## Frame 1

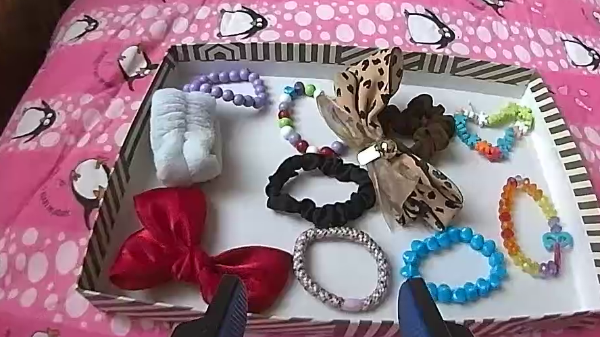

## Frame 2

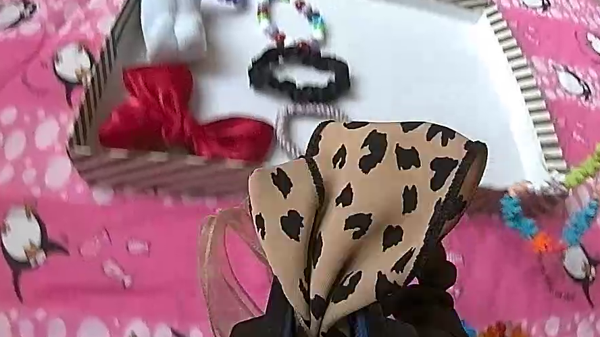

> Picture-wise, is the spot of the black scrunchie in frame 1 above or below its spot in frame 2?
below
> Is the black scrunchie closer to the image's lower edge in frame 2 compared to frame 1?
no
